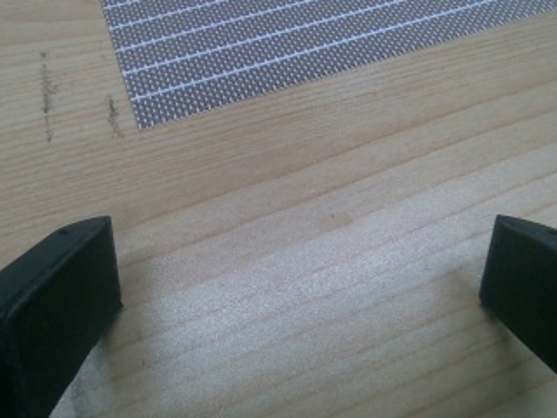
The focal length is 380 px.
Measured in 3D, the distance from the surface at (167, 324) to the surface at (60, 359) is 0.033 m.
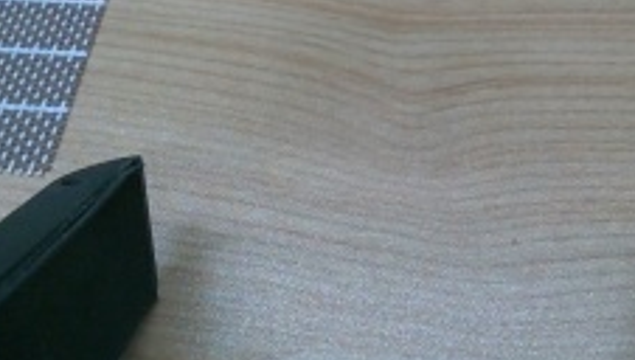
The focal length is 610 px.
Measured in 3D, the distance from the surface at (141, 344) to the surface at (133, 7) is 0.067 m.
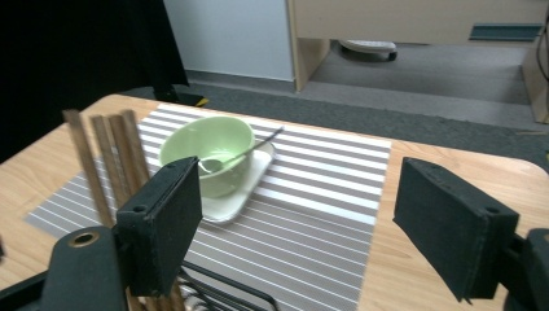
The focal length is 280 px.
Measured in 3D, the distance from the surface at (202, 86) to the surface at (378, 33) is 1.161 m.
